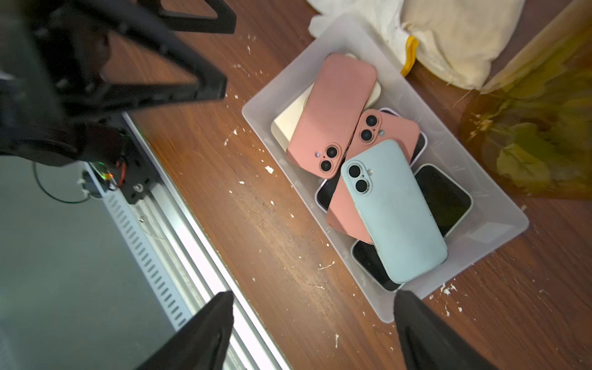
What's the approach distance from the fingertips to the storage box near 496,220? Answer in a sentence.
The approach depth from the fingertips to the storage box near 496,220 is about 13.9cm.

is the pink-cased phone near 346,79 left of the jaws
no

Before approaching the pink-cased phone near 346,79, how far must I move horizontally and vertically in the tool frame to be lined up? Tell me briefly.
Go 5.8cm to the right and 8.3cm up.

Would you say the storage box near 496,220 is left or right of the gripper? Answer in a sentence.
In this image, the storage box near 496,220 sits on the gripper's right.

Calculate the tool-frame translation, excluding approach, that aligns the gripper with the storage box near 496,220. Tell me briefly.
You'd move 22.6cm to the right and 5.4cm down.

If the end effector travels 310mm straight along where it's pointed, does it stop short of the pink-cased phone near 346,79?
no

